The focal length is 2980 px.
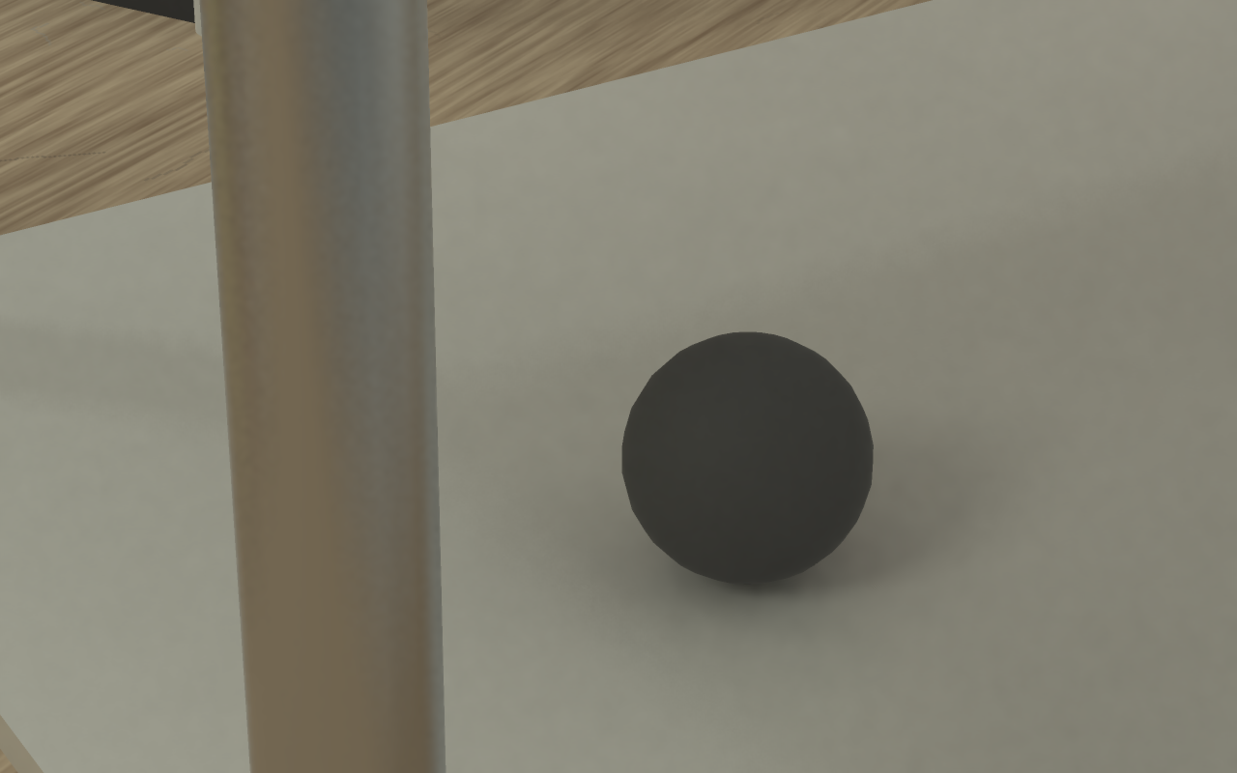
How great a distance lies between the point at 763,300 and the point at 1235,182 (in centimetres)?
11.1

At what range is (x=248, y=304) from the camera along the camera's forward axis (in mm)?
288

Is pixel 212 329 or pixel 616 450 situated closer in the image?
pixel 616 450

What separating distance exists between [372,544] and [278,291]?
30mm

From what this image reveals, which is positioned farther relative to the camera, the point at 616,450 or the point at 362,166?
the point at 616,450

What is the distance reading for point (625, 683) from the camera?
0.453 metres

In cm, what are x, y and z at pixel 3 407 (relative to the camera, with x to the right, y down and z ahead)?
(-10.8, 0.4, 52.2)

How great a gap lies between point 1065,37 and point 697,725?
272 mm

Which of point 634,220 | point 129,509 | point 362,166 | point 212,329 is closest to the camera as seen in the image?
point 362,166

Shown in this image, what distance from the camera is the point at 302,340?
0.944 feet

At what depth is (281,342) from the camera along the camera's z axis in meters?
0.288

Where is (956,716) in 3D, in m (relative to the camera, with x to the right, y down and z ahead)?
(0.051, 0.049, 0.446)

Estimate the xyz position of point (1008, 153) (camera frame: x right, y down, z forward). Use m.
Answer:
(0.080, -0.048, 0.614)

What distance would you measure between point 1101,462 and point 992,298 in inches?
2.36

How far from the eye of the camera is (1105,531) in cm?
49.1

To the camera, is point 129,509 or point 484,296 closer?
point 129,509

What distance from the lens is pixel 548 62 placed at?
0.670 meters

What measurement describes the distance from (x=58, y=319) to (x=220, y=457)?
0.060 metres

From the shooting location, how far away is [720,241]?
0.579 metres

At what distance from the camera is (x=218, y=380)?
1.741ft

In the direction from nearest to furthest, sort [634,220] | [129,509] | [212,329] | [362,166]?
[362,166] → [129,509] → [212,329] → [634,220]

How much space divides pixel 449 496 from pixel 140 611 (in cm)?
5.8

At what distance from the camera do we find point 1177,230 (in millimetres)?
585
